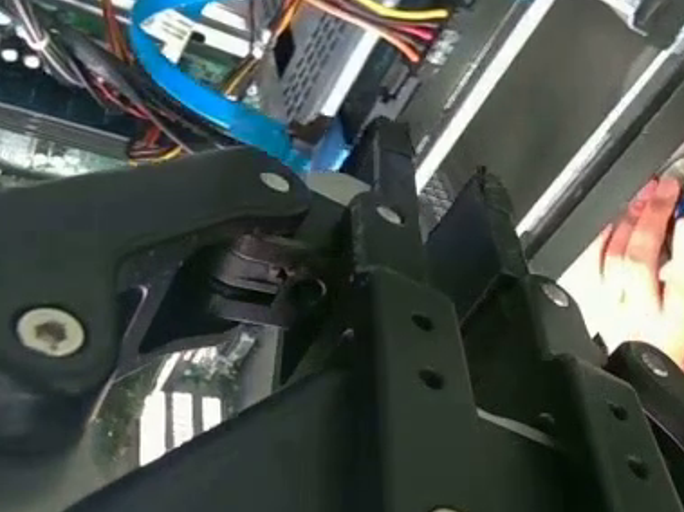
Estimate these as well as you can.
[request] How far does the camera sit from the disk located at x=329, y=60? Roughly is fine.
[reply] 23 cm.
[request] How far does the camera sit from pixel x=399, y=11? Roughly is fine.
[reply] 20 cm.
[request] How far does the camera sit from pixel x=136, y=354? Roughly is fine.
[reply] 10 cm.
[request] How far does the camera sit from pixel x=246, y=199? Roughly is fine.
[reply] 11 cm.
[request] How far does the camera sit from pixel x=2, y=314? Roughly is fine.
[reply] 7 cm.
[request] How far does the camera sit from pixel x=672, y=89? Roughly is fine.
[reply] 21 cm.
